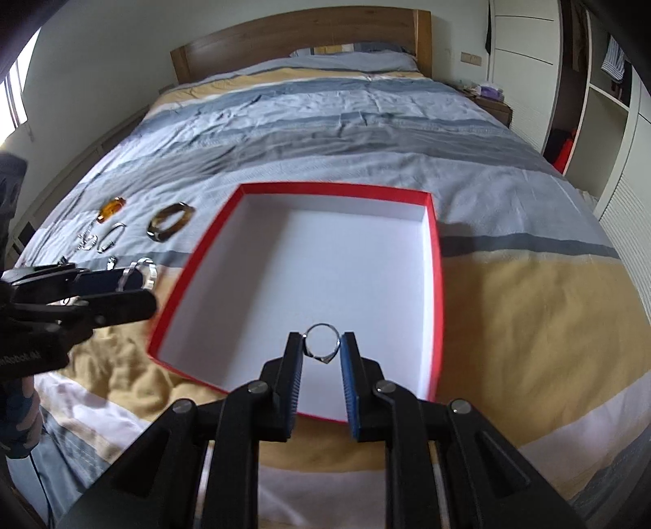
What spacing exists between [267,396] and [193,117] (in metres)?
1.071

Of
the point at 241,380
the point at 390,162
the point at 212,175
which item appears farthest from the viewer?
the point at 212,175

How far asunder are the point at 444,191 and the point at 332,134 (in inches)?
9.86

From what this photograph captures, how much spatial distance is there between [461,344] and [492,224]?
0.500ft

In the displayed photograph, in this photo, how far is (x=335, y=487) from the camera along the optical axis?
11.1 centimetres

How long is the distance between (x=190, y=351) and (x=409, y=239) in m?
0.230

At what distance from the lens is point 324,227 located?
0.839 feet

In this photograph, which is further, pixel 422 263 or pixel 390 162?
pixel 390 162

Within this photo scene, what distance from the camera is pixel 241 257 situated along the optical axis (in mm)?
246

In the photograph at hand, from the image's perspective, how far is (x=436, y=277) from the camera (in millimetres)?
168

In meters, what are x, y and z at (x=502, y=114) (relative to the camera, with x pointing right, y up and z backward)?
(1.147, 1.010, -1.029)

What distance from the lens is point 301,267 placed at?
0.229 meters

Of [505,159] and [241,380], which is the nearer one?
[241,380]

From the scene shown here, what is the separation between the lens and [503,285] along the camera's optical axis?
0.592 ft

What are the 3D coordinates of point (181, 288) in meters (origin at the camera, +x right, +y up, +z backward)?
(-0.123, -0.013, -0.193)

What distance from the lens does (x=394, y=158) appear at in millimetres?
323

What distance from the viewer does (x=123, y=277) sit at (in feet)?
0.442
